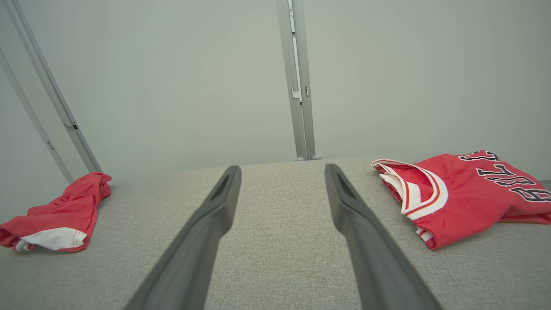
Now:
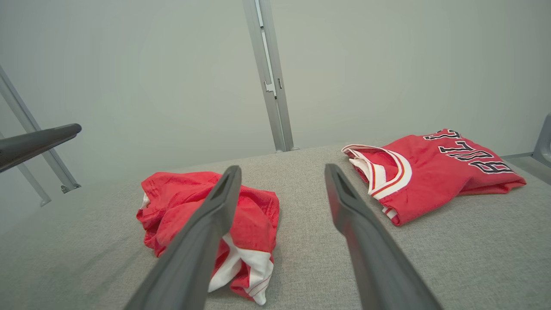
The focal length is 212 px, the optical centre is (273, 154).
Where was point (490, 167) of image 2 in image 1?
[533, 195]
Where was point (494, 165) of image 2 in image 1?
[536, 193]
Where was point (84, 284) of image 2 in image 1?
[112, 276]
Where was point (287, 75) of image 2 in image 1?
[315, 84]
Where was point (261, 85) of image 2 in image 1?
[287, 92]
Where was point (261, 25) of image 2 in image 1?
[293, 30]
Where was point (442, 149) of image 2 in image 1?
[480, 171]
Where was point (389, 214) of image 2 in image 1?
[423, 236]
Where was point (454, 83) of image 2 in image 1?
[490, 101]
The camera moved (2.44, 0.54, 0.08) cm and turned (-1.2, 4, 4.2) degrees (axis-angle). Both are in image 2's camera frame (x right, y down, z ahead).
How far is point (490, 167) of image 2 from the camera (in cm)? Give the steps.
Match in image 1: (533, 195)
Lens distortion: too large to triangulate
Depth ≈ 27.8 cm
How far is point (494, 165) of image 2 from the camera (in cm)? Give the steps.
Match in image 1: (536, 193)
Lens distortion: too large to triangulate
Depth ≈ 28.2 cm
